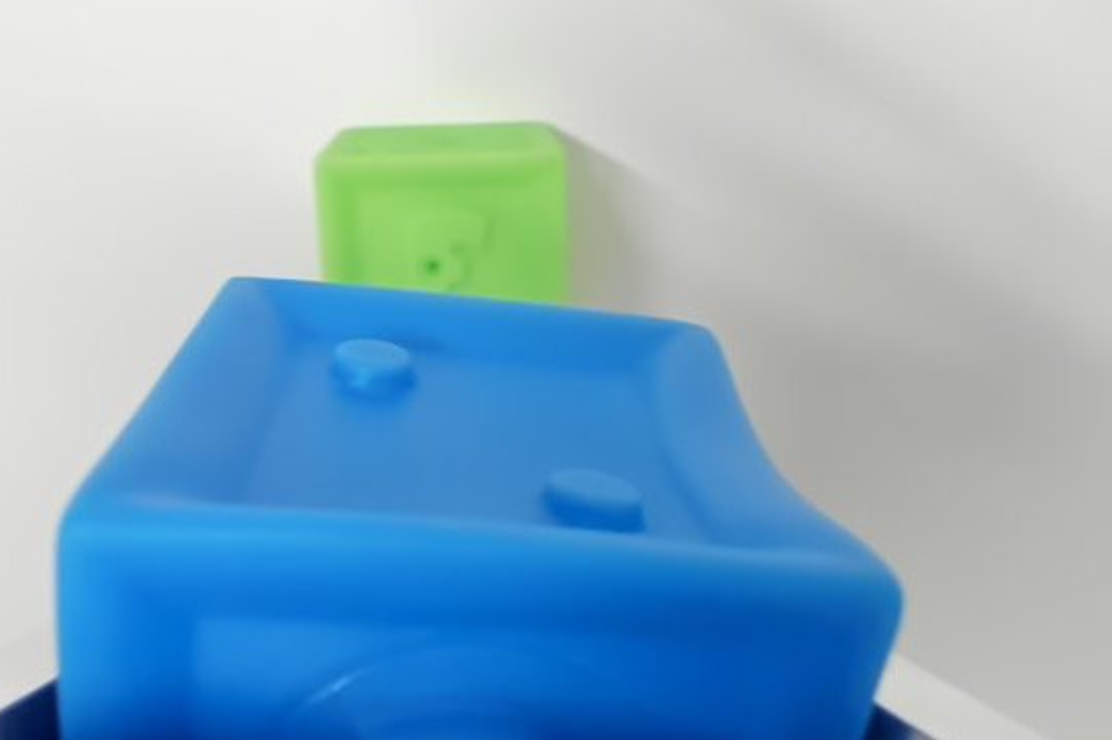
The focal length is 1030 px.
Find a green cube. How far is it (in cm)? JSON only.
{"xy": [433, 208], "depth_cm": 22.4}
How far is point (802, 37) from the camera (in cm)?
26.3
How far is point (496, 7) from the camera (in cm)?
26.0
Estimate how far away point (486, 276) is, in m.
0.229
